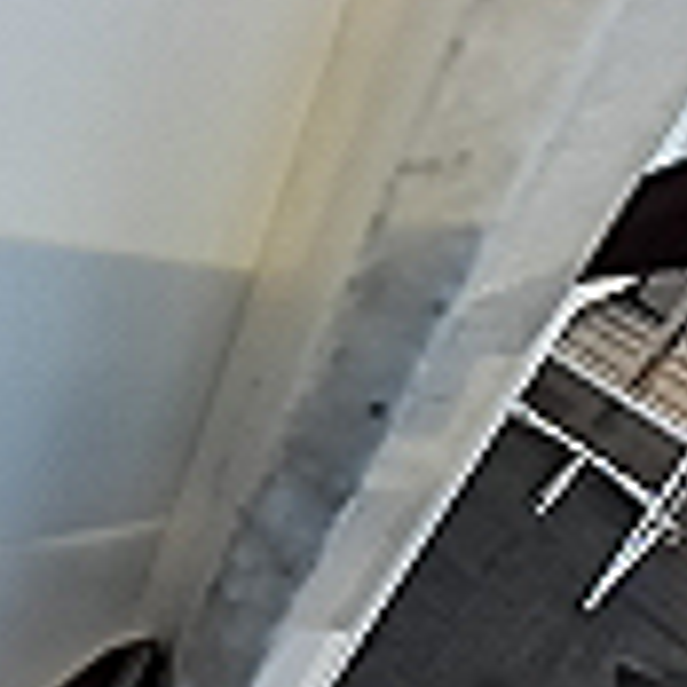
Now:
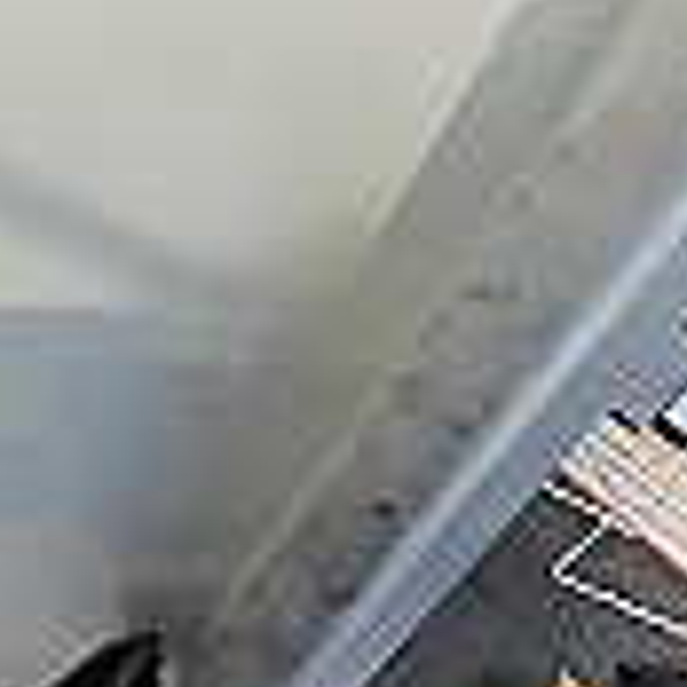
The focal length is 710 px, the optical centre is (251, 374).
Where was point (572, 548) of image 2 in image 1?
out of view
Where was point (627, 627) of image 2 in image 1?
out of view
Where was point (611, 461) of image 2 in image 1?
out of view
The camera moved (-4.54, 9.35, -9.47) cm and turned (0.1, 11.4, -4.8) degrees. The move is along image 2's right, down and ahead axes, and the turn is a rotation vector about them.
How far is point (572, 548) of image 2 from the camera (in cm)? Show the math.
Same point in image 1: out of view, so can't triangulate
Depth: about 228.6 cm
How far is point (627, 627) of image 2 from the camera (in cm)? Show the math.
Same point in image 1: out of view, so can't triangulate
Depth: about 203.8 cm
